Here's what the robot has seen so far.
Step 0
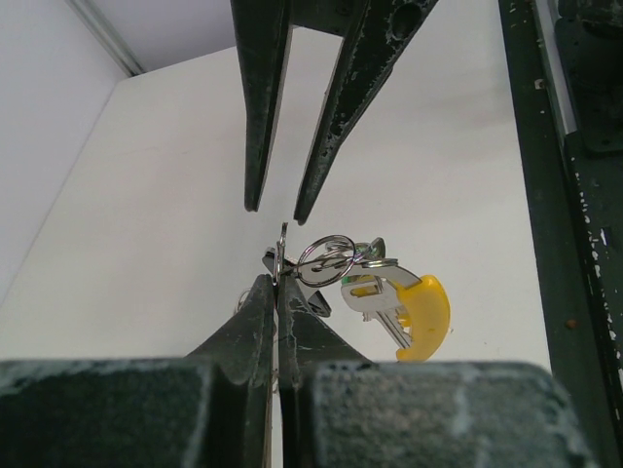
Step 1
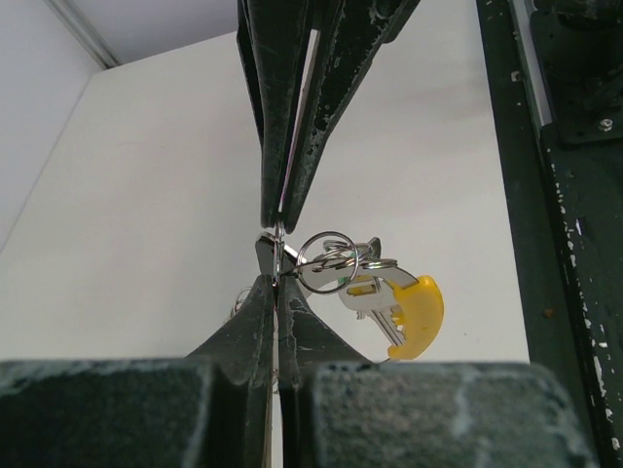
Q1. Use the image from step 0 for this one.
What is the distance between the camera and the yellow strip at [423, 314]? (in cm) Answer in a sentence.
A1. The range from the camera to the yellow strip at [423, 314] is 17.9 cm.

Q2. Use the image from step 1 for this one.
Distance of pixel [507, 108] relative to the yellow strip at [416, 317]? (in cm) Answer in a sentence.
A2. Taking depth into account, the yellow strip at [416, 317] and pixel [507, 108] are 35.7 cm apart.

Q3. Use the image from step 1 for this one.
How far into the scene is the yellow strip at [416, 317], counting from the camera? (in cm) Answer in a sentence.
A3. The range from the camera to the yellow strip at [416, 317] is 18.5 cm.

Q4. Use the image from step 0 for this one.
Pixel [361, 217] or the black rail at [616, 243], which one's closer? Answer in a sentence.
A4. Between the black rail at [616, 243] and pixel [361, 217], the lens is nearest to the black rail at [616, 243].

